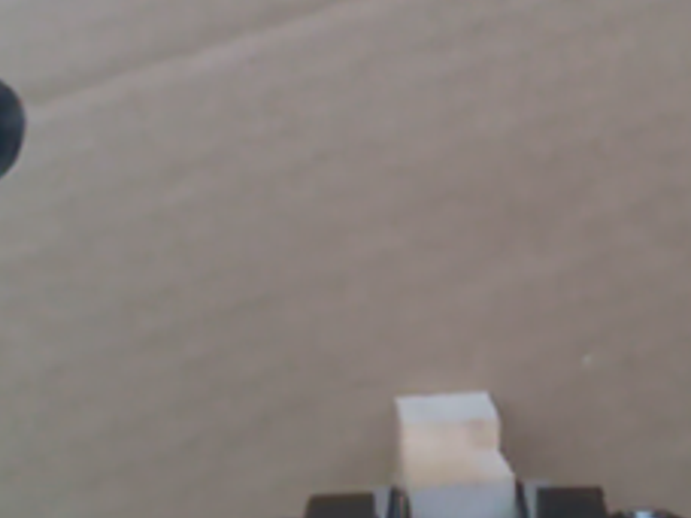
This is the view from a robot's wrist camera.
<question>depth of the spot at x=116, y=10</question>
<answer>Roughly 27.5 centimetres from the viewpoint.</answer>
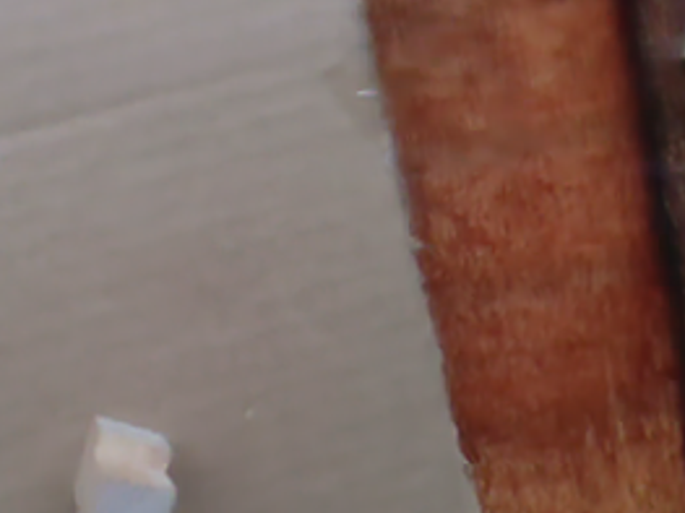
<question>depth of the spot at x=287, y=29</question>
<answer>Roughly 31.1 centimetres from the viewpoint.</answer>
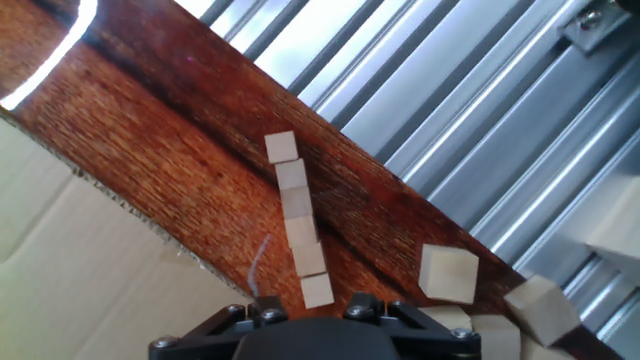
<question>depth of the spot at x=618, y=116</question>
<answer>Roughly 32.4 centimetres from the viewpoint.</answer>
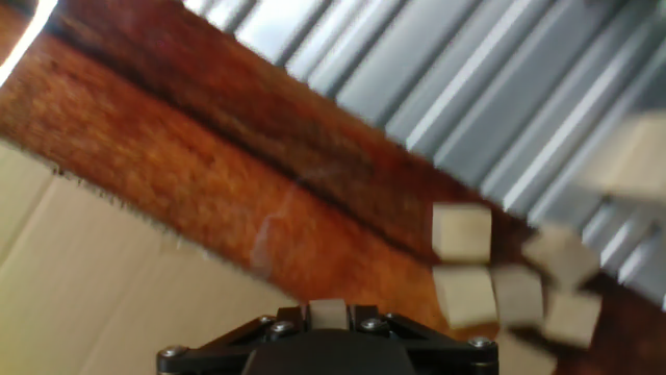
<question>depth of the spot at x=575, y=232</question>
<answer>Roughly 29.7 centimetres from the viewpoint.</answer>
